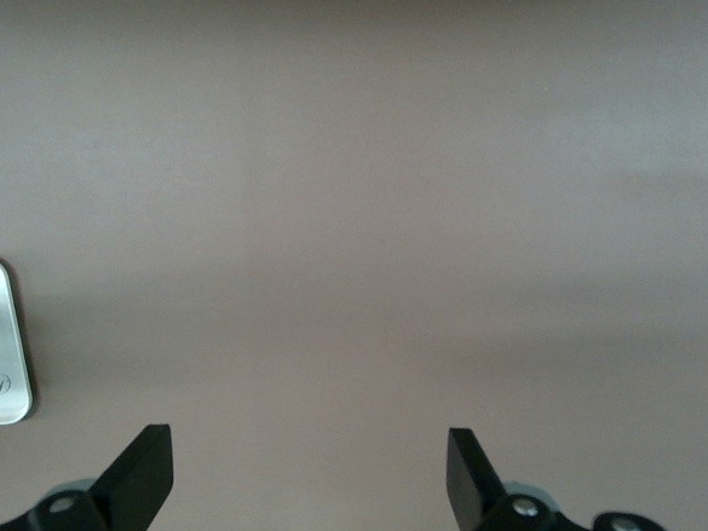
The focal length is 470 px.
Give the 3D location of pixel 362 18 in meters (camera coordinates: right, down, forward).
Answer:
(0.009, -0.276, 0.523)

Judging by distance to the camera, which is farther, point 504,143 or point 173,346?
point 173,346

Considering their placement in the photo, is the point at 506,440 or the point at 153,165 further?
the point at 506,440

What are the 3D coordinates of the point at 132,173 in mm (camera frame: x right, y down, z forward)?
(-262, -109, 548)

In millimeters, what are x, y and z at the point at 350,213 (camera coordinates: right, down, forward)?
(-5, -61, 552)

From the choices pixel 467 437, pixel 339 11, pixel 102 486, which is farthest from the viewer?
pixel 339 11

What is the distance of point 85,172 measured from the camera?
21.60 inches

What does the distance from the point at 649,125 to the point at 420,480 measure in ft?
1.665

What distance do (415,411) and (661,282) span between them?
0.333 m

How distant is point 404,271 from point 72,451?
49.2cm

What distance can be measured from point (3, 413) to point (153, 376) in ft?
0.673

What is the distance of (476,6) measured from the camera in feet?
1.706

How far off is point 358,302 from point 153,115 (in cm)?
32.6

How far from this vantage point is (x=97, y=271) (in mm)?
565

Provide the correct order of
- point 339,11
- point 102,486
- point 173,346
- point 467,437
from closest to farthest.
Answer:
point 102,486 < point 467,437 < point 339,11 < point 173,346

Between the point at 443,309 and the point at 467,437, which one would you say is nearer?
the point at 467,437

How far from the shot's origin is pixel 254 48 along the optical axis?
528 mm

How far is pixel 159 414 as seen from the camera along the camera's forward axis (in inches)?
23.23

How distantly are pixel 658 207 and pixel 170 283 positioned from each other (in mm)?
587

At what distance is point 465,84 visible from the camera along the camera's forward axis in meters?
0.531

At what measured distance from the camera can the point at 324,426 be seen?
59.0 centimetres

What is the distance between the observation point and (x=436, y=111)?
1.757 ft

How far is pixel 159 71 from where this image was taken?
53.2 centimetres
